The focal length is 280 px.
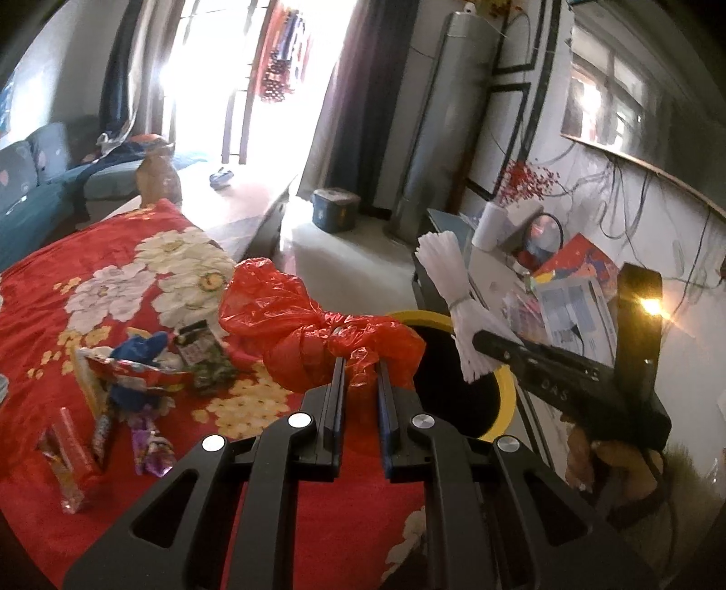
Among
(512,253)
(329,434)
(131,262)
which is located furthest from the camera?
(512,253)

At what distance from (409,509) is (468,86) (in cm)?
203.9

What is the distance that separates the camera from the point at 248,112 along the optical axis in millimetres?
1862

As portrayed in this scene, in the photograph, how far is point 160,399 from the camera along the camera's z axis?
0.204m

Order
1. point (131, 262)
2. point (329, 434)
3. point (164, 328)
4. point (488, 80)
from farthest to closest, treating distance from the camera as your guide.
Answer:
point (488, 80) → point (131, 262) → point (164, 328) → point (329, 434)

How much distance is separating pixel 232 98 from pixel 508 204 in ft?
7.418

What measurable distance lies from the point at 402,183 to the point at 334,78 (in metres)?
0.928

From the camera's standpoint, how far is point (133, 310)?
10.72 inches

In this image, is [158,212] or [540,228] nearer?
[158,212]

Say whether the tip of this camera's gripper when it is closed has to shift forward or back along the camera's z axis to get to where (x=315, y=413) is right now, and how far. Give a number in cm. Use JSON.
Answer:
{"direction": "back", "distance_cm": 4.7}

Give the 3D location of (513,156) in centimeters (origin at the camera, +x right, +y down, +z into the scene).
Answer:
(83.5, -77.1, 121.5)

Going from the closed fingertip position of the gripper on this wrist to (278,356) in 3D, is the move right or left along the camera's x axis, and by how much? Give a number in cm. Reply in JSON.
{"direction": "left", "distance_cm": 4.3}

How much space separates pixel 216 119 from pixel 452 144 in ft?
6.673

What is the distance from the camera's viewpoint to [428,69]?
4.800 feet

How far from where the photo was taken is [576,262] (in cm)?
74.3

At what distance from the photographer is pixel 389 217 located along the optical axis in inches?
87.29

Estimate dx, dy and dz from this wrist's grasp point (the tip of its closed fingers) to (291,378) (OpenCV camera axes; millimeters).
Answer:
(-35, 7, 6)

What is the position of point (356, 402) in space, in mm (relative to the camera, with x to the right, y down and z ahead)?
(-2, 40, 103)

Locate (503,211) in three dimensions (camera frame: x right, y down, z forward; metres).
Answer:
(0.567, -0.345, 0.969)

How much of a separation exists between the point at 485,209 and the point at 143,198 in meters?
1.335

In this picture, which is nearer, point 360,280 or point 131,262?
point 131,262

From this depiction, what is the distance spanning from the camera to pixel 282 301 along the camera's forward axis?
155 millimetres

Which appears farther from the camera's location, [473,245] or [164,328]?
[473,245]

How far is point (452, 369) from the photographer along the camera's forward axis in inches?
20.03

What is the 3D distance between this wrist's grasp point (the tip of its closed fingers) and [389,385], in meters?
0.037

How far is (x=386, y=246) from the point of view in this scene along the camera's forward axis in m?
1.896

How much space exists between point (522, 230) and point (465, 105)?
3.337 ft
